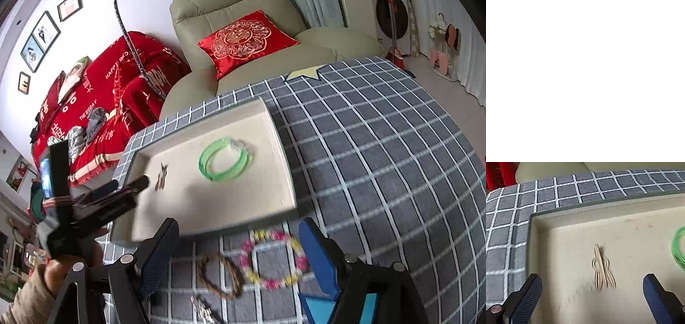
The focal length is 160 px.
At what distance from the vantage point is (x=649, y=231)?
0.700 ft

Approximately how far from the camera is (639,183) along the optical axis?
0.974 feet

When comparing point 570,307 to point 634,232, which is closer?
point 570,307

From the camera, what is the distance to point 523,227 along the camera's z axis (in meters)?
0.241

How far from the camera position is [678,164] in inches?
20.81

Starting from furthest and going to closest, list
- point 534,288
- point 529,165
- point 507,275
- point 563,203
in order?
1. point 529,165
2. point 563,203
3. point 507,275
4. point 534,288

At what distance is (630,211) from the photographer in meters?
0.230

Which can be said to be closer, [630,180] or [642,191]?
[642,191]

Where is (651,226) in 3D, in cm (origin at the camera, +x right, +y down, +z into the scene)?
(9.4, -2.2, 21.8)

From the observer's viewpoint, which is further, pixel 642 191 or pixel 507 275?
pixel 642 191

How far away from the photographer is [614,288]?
0.560 feet

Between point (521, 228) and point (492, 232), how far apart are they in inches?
2.11

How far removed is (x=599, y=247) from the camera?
20.5 cm

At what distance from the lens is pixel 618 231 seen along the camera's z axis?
0.714 ft

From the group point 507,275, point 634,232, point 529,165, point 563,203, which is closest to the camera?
point 507,275

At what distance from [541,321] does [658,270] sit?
0.142 m

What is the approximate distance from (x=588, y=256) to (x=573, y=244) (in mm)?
27

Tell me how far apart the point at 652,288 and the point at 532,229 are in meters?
0.159

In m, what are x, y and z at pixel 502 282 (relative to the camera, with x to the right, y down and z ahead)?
(-0.105, 0.051, 0.184)

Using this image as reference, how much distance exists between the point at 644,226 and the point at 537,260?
151mm

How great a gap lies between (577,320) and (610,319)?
34 mm

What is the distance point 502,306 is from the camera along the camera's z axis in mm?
76

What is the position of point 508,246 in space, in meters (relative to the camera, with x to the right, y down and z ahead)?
(-0.112, 0.006, 0.218)
